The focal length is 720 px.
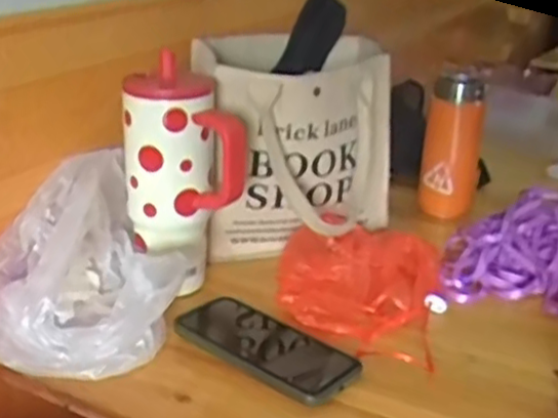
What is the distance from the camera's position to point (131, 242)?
728mm

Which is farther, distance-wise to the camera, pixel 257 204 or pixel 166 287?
pixel 257 204

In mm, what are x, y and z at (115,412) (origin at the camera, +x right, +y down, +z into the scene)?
(-129, 160, 565)

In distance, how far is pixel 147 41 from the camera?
2.522 feet

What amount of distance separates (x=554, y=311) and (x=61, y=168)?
1.708 feet

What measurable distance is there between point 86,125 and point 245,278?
24.0 centimetres

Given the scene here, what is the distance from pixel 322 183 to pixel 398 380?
0.855 feet

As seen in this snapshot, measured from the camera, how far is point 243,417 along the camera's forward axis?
0.567 meters

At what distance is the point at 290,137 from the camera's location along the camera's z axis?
0.755m

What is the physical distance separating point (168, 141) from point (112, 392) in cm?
23.1

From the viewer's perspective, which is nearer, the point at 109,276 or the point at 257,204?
the point at 109,276

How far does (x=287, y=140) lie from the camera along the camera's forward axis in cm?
75.6

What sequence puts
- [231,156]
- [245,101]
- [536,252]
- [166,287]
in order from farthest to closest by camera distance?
[536,252] → [245,101] → [231,156] → [166,287]

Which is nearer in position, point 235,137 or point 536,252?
point 235,137

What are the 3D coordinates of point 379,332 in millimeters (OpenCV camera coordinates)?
(95, 118, 692)

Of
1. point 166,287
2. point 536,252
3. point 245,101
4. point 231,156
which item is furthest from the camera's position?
point 536,252

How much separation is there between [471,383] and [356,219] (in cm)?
26.0

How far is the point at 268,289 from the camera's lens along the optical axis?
2.622 feet

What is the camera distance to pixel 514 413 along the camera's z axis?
0.587m

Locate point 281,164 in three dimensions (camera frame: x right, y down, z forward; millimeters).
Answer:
(2, -45, 726)

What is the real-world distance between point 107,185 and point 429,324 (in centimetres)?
35.5

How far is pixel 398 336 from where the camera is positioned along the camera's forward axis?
0.685 meters

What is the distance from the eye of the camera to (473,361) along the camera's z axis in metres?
0.653
